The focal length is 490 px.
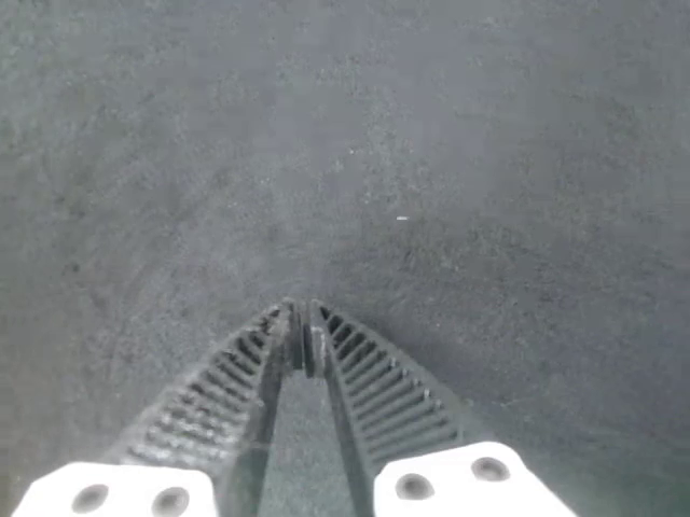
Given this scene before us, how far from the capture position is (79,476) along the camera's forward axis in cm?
7.4

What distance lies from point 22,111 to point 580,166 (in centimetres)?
16.0

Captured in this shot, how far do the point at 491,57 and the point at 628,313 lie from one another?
0.262 feet

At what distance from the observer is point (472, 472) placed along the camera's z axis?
0.247ft

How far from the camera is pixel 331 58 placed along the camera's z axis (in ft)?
0.46

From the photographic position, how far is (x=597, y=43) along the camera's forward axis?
0.14 metres

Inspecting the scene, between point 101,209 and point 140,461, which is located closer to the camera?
point 140,461

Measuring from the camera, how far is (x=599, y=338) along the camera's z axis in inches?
5.29

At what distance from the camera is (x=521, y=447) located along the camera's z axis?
135 mm

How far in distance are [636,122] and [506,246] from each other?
4.9 cm

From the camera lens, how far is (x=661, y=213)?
0.438 feet

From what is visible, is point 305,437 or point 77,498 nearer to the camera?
point 77,498

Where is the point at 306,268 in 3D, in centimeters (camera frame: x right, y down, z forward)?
(-0.9, 0.5, 13.9)

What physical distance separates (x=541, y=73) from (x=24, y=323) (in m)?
0.16

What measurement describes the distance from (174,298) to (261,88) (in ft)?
0.21

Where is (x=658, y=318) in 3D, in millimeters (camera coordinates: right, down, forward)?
(87, 18, 133)

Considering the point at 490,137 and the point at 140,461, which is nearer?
the point at 140,461

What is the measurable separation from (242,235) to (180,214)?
0.02m

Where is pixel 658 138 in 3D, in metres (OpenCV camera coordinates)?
(0.087, -0.031, 0.134)

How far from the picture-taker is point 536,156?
136 mm

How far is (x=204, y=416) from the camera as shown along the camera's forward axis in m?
0.09
